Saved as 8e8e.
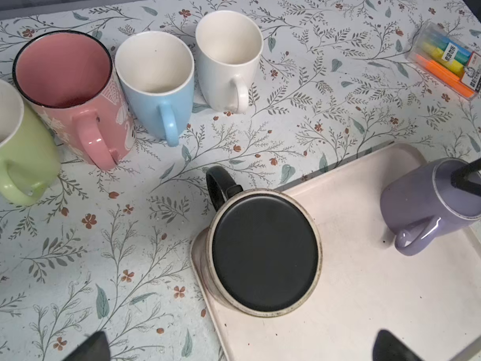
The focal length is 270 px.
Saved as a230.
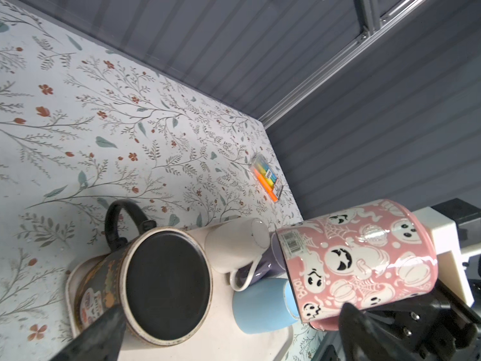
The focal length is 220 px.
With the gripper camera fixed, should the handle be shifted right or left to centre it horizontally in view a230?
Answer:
right
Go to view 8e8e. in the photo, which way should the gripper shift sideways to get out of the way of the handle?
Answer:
left
